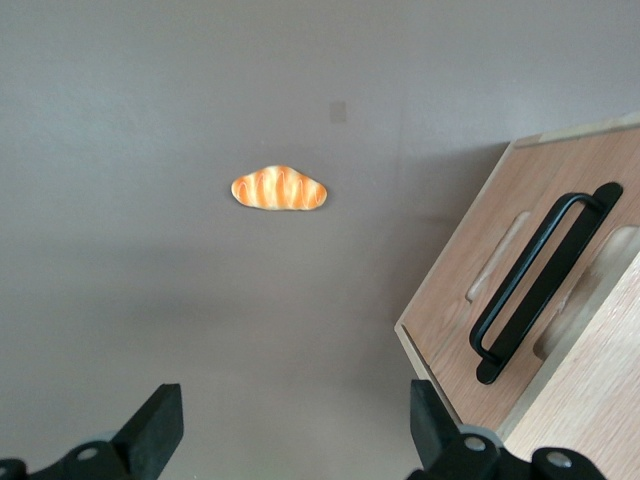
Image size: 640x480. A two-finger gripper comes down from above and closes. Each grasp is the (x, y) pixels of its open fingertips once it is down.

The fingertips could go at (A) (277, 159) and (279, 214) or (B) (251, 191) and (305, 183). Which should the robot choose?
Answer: A

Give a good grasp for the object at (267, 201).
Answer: [[279, 159], [280, 215]]

